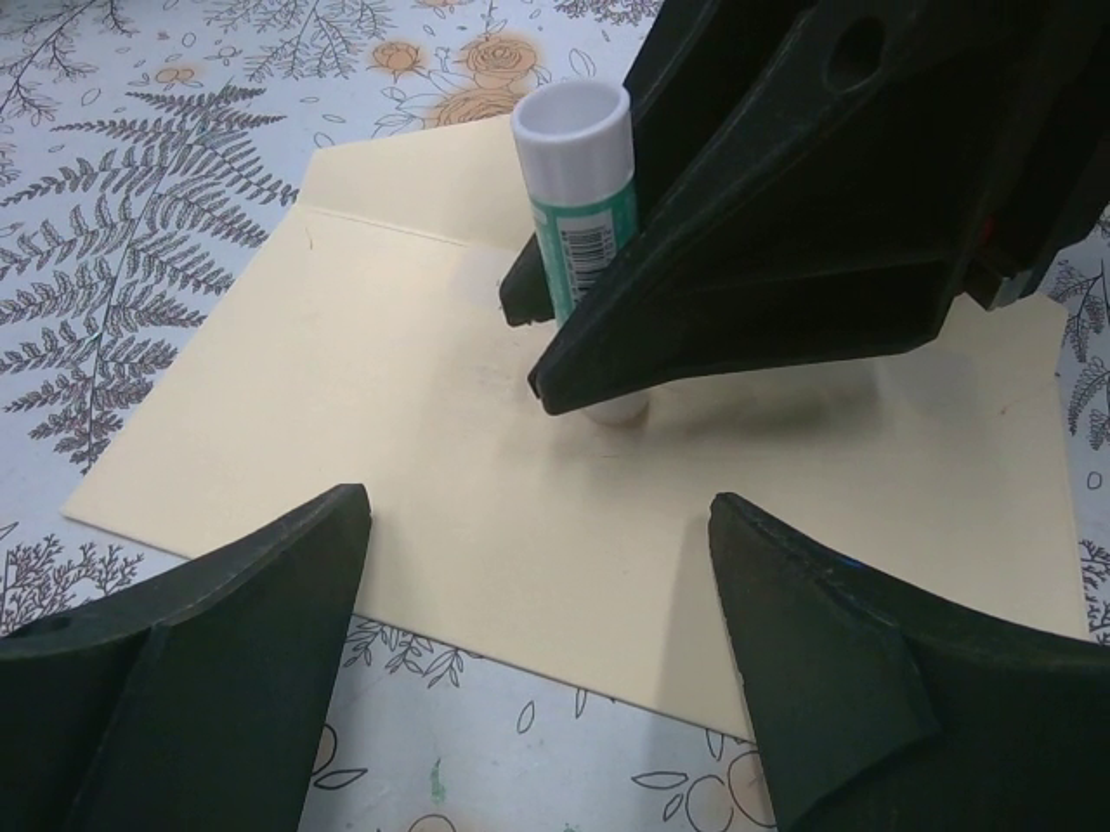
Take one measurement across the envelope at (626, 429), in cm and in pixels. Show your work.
True size ≈ 22.2 cm
Edge pixels: (224, 297), (1079, 579)
Size in pixels = sqrt((1079 - 224)^2 + (579 - 297)^2) = 900 px
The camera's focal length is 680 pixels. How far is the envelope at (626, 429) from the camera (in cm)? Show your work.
Distance = focal length * true size / size in pixels = 680 * 22.2 / 900 = 16.8 cm
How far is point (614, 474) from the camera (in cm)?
16.0
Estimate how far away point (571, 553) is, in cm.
15.0
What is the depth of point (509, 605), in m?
0.143
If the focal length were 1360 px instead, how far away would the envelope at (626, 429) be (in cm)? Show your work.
Distance = focal length * true size / size in pixels = 1360 * 22.2 / 900 = 33.5 cm
